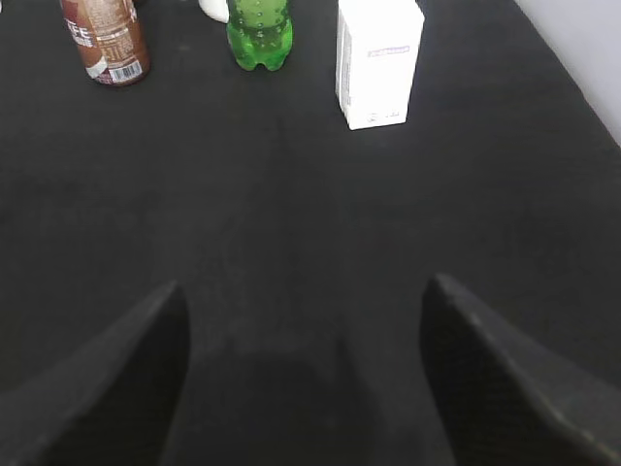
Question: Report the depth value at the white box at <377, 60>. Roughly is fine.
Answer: About 35 cm.

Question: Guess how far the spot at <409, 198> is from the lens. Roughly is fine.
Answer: Estimated at 35 cm.

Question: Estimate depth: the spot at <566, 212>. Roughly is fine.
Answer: About 34 cm from the camera.

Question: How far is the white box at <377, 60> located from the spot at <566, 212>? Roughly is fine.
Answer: They're about 17 cm apart.

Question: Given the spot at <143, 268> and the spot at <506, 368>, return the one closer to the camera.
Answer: The nearer one is the spot at <506, 368>.

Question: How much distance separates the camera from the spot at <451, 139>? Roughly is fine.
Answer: I'd estimate 38 cm.

